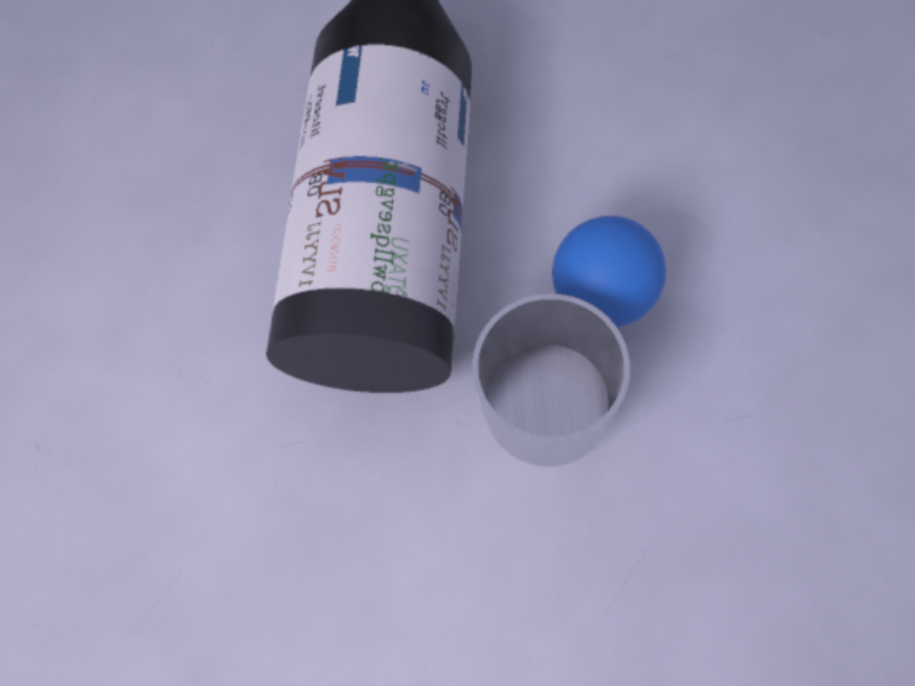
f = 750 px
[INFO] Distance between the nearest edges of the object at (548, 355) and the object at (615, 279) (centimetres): 0.4
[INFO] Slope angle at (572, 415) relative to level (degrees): 0
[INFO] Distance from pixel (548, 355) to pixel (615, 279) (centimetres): 4.2
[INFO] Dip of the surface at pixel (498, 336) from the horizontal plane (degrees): 89
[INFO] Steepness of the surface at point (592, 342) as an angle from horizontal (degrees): 89
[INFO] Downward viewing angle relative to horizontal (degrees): 69
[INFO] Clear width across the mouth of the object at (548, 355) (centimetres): 4.5
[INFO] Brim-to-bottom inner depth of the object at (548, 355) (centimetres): 3.9
